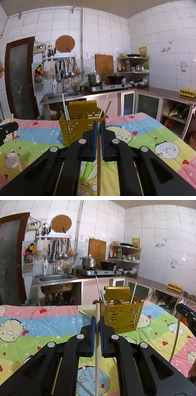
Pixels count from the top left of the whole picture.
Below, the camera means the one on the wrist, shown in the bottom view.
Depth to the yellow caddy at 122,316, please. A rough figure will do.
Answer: 1 foot
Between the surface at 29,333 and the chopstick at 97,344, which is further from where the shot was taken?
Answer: The surface at 29,333
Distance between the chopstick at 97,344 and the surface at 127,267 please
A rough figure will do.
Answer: 8 feet
